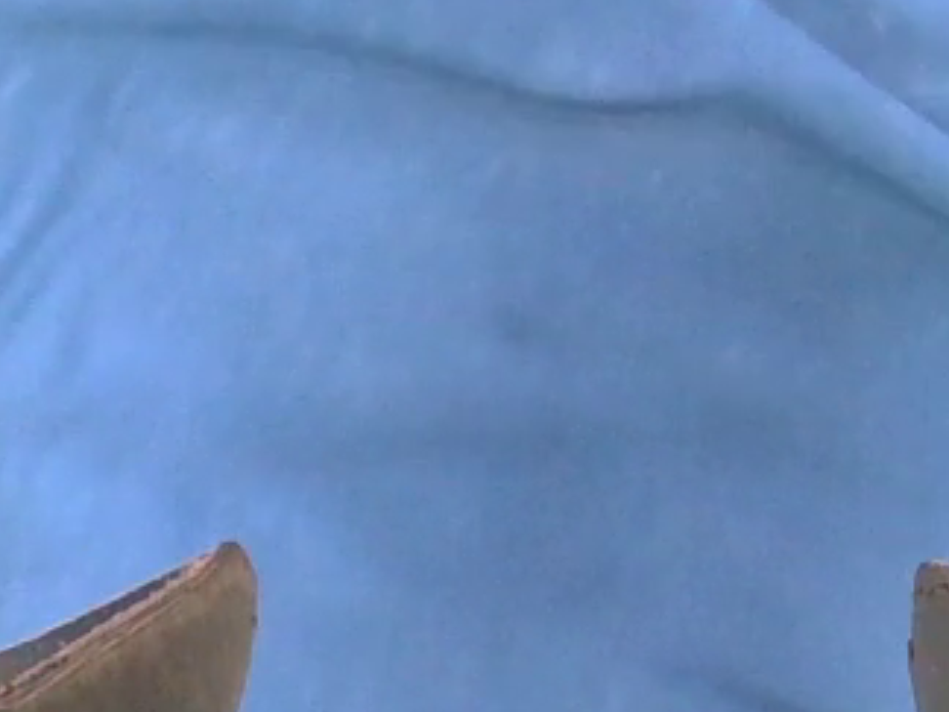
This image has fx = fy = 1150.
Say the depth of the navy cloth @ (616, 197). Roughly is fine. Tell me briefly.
Depth: 24cm.
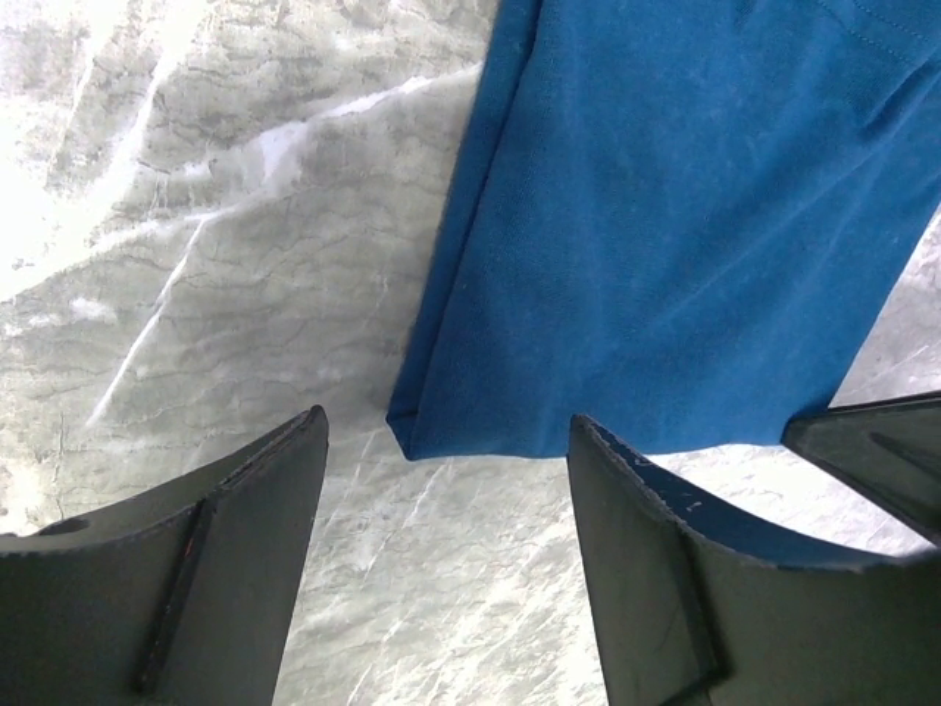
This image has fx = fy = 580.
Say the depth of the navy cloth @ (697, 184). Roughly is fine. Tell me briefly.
Depth: 19cm.
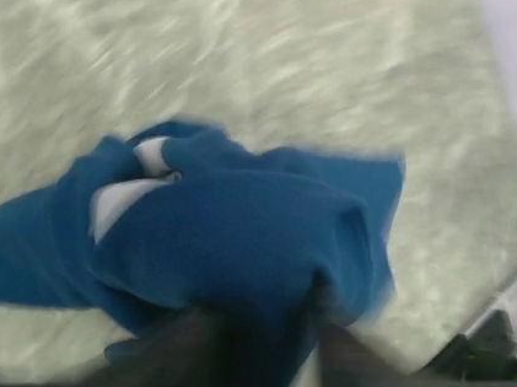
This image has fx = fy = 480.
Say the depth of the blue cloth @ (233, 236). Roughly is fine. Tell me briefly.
Depth: 13cm.
